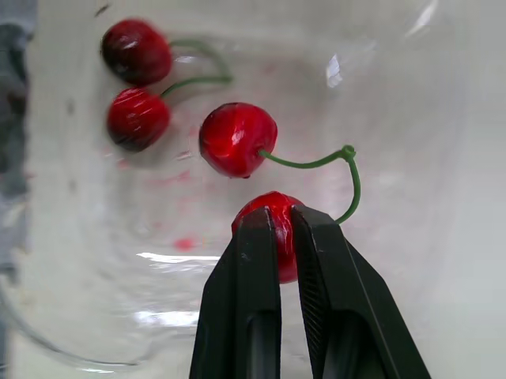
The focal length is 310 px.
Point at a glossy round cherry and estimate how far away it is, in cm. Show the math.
Pixel: (136, 51)
Edges: (115, 74), (158, 31)
Size in pixels = sqrt((158 - 115)^2 + (74 - 31)^2) = 61 px
Real size ≈ 2.9 cm
Depth = focal length * real size / size in pixels = 310 * 2.9 / 61 = 14.7 cm
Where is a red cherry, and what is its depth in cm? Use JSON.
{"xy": [238, 129], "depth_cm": 11.5}
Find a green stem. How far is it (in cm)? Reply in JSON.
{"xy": [224, 78], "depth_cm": 17.0}
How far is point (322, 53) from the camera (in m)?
0.172
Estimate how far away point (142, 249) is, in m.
0.178
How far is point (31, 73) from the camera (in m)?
0.160
